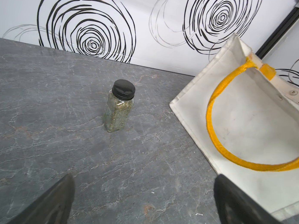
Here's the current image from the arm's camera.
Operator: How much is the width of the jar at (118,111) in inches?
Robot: 1.9 in
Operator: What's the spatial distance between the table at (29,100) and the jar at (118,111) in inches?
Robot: 7.6 in
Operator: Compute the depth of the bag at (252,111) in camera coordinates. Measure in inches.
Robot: 12.2 in
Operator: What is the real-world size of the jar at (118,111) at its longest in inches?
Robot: 4.2 in
